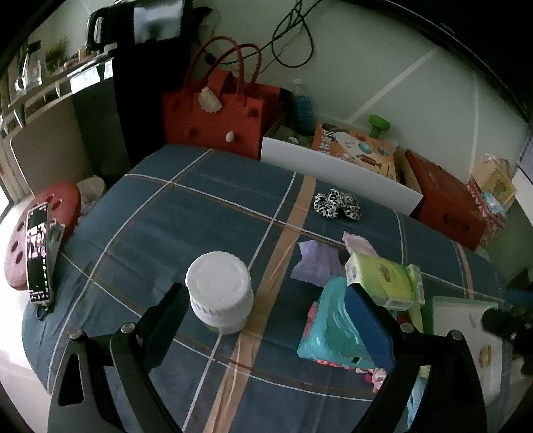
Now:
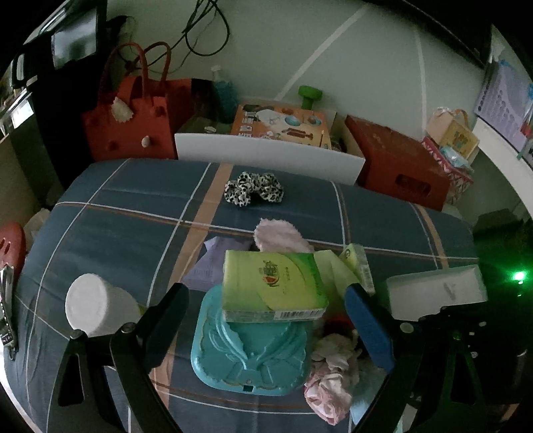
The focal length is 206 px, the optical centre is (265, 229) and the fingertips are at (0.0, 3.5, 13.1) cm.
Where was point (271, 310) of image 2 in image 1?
[387, 297]
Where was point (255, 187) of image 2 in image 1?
[343, 204]
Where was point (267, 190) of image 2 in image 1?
[352, 208]
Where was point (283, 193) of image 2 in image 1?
[361, 213]
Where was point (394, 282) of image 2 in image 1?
[437, 301]
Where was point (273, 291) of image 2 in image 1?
[389, 285]
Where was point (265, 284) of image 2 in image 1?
[384, 279]
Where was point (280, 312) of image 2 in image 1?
[391, 300]
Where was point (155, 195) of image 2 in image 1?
[246, 191]
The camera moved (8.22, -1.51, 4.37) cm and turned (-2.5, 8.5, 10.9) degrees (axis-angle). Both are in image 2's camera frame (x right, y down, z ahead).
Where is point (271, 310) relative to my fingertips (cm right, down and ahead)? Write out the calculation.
Same point in image 1: (387, 297)
Lens distortion: too large to triangulate
Depth by eye ≈ 11.1 cm
Right of the camera ≈ 0.3 cm
Down from the camera ≈ 4.6 cm
Offset = (right, down, depth) - fingertips = (0.3, 4.6, 11.1) - (0.0, 3.5, 13.1) = (0.3, 1.1, -2.0) cm
Would the fingertips close on that exact spot? yes
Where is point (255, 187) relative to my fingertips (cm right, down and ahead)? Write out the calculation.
Same point in image 1: (343, 204)
Lens distortion: too large to triangulate
Depth by eye ≈ 28.7 cm
Right of the camera ≈ -1.5 cm
Down from the camera ≈ -6.0 cm
Offset = (right, down, depth) - fingertips = (-1.5, -6.0, 28.7) - (0.0, 3.5, 13.1) = (-1.5, -9.5, 15.6) cm
Would the fingertips close on that exact spot? no
